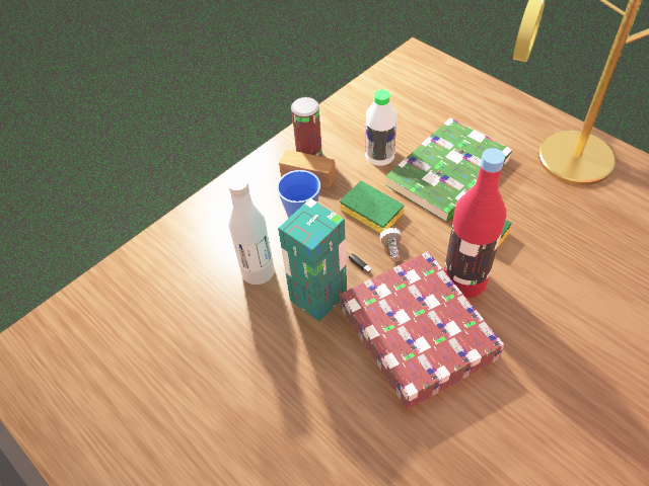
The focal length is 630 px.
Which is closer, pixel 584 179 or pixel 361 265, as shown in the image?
pixel 361 265

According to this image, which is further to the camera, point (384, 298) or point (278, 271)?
point (278, 271)

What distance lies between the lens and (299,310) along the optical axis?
1078 millimetres

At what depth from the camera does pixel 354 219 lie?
1194 mm

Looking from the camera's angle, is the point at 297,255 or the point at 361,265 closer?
the point at 297,255

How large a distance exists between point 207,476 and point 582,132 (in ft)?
2.957

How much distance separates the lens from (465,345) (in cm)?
96.9

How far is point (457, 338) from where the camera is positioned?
97.7 cm

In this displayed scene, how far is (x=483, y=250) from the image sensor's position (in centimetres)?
97.0

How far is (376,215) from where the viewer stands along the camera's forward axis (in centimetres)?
116.4

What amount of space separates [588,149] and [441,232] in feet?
1.190

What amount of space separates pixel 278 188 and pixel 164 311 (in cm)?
29.4

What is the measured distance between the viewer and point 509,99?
1.378 meters

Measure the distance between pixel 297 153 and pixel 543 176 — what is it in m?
0.482

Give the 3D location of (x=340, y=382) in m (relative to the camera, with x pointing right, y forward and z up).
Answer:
(0.025, 0.995, -0.219)

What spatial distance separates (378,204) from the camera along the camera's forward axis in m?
1.181

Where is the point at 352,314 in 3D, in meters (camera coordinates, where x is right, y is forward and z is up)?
(0.045, 1.021, -0.115)
